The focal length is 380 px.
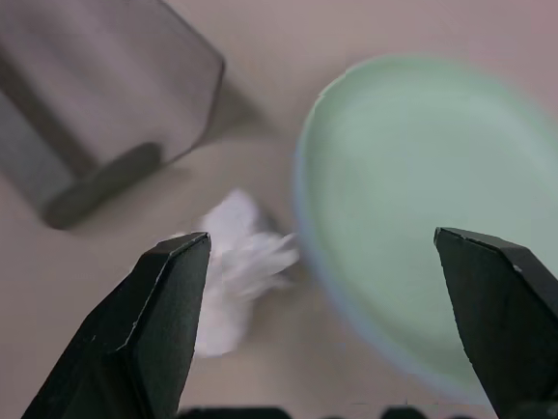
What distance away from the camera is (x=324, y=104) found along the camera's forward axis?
21.8 centimetres

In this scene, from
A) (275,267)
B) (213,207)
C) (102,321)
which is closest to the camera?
(102,321)

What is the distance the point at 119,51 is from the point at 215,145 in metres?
0.08

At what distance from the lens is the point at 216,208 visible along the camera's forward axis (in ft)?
0.59

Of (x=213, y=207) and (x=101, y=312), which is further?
(x=213, y=207)

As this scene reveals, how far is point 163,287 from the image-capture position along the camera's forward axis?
71 mm

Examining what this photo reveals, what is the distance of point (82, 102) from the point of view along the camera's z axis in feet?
0.62

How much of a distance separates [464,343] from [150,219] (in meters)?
0.14

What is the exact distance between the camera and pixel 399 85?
0.813ft

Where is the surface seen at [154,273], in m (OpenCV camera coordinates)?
(-0.024, 0.012, 0.073)

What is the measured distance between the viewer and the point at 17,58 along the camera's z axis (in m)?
0.19

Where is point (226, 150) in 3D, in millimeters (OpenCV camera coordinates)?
(-29, -33, 211)

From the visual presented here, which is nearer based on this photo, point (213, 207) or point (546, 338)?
point (546, 338)

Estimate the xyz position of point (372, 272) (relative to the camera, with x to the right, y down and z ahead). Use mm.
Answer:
(48, 33, 198)

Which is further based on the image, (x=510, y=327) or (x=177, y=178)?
(x=177, y=178)

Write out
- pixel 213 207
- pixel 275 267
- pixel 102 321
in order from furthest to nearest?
pixel 213 207, pixel 275 267, pixel 102 321

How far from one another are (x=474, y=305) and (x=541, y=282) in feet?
0.06

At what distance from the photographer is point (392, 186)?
0.23 meters

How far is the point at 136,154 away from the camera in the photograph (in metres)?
0.18

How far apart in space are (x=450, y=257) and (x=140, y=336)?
7.5cm

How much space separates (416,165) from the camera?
0.24 metres

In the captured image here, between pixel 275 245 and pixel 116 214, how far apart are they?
81 millimetres

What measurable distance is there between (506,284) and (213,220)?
125 mm
